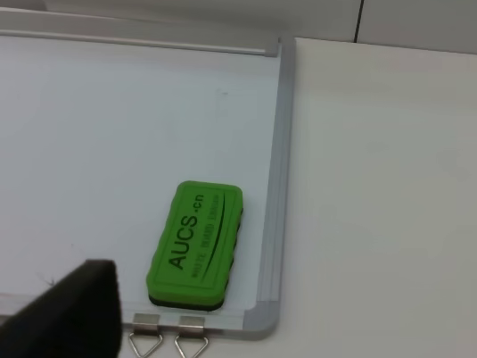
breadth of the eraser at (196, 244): 5.9 cm
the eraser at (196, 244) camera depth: 42.3 cm
